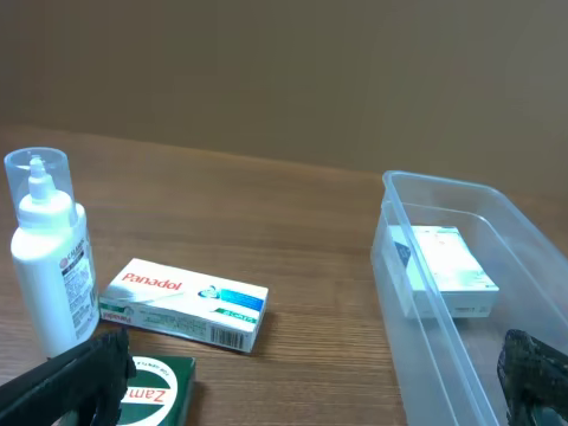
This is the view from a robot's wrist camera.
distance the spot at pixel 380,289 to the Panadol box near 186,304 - 0.183 m
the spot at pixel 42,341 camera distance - 0.266 m
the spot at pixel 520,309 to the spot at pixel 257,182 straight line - 0.352 m
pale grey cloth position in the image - pale grey cloth not visible
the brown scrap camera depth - brown scrap not visible
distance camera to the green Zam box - 0.235 m
